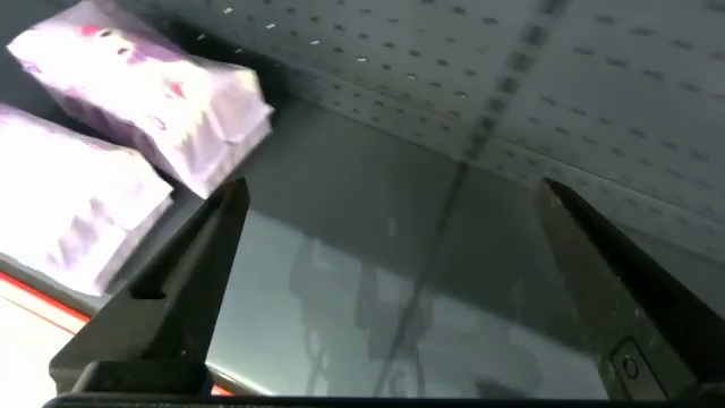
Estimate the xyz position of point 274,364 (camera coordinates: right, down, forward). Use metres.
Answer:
(-0.068, 0.127, 0.296)

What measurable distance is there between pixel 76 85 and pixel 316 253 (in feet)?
0.846

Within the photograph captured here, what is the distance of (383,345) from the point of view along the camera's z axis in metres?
0.310

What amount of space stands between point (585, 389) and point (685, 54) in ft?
0.832

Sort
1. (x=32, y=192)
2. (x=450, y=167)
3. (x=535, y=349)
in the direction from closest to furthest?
(x=32, y=192) → (x=535, y=349) → (x=450, y=167)

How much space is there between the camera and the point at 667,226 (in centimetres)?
35.5

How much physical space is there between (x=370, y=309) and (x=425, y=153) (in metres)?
0.181

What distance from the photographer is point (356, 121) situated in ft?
1.386

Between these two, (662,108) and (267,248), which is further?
(267,248)

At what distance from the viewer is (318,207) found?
1.216 feet

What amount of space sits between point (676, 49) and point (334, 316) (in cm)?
30.4

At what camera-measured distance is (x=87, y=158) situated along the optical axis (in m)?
0.271

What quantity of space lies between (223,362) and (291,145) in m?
0.219

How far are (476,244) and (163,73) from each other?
1.037ft

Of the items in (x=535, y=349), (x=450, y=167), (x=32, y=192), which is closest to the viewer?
(x=32, y=192)

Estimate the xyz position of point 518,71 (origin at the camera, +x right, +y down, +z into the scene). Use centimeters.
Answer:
(12.3, -10.4, 29.3)

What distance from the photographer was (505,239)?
1.211ft

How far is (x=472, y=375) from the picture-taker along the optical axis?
303 millimetres

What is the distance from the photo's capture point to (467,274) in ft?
1.142

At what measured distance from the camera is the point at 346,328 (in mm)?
315

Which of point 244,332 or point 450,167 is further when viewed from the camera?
point 450,167

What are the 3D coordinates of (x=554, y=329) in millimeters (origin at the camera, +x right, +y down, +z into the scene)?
(169, 109, 327)

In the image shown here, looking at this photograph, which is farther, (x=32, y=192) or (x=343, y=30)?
(x=343, y=30)
